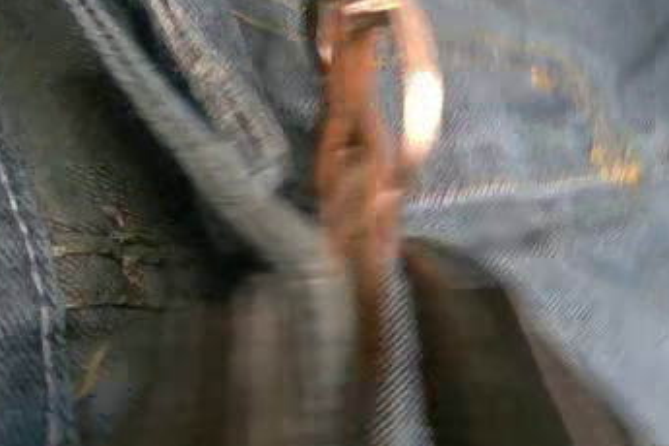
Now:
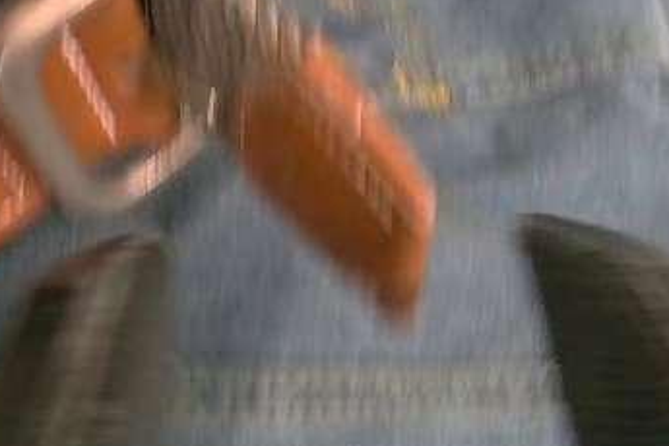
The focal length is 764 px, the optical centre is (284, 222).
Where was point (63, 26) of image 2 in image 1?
moved
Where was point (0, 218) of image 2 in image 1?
moved
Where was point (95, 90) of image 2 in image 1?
moved
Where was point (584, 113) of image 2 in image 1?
out of view
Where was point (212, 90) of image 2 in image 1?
moved
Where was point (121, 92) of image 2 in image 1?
moved
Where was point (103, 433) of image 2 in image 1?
on the gripper
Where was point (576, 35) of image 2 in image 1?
out of view
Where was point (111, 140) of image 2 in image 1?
moved
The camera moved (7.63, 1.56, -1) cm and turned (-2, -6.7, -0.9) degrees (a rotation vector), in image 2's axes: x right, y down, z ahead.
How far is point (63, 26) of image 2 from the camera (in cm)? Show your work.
In image 1: it moved, so can't triangulate
Depth by eye ≈ 9.9 cm
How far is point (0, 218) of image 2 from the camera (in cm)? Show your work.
In image 1: it moved, so can't triangulate
Depth by eye ≈ 10.5 cm
